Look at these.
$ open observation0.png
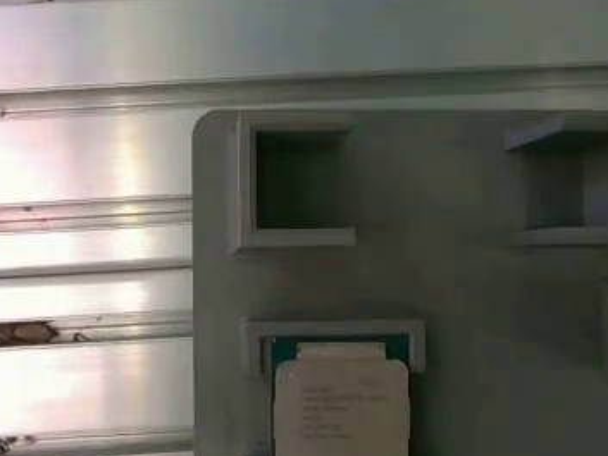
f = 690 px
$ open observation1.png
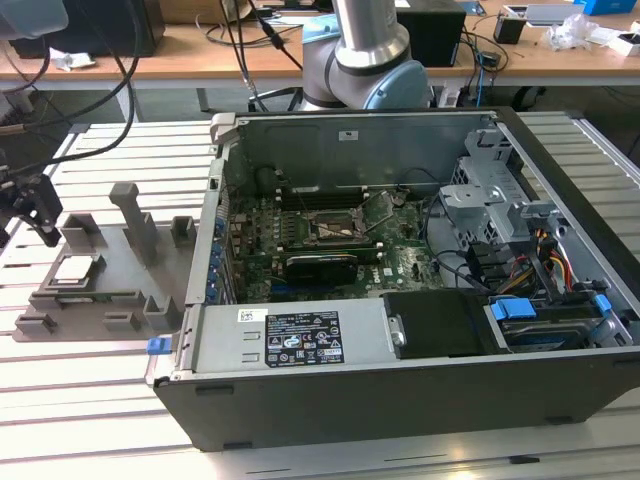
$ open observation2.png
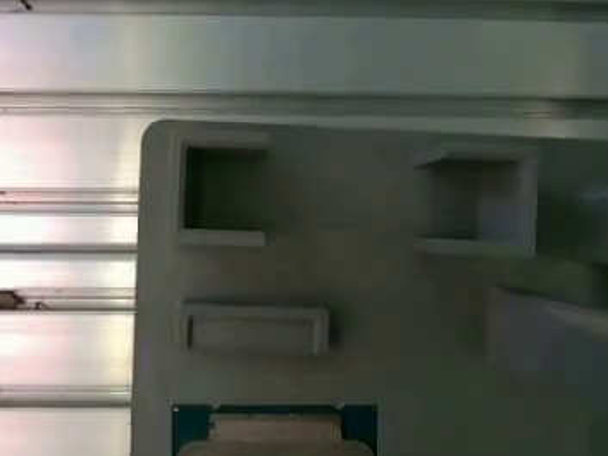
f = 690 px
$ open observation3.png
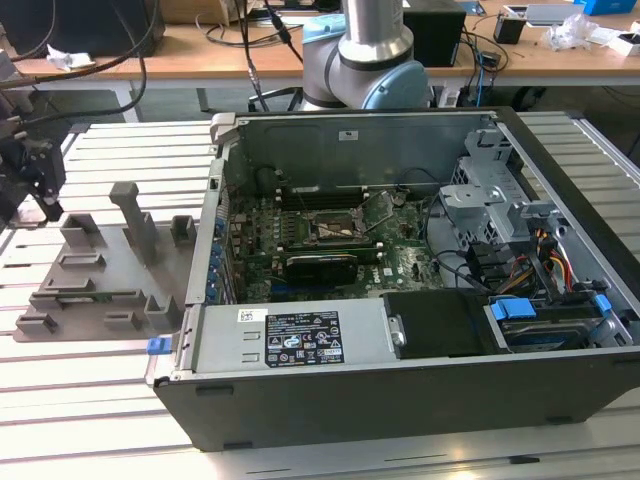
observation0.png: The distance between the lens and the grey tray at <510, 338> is 24.2 centimetres.
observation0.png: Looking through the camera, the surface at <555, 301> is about 24.4 centimetres away.
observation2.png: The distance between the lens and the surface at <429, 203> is 27.8 centimetres.
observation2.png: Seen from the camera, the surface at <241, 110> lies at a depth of 27.6 centimetres.
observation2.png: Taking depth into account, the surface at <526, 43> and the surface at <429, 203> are 7.8 centimetres apart.
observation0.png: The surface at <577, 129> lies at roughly 21.1 centimetres from the camera.
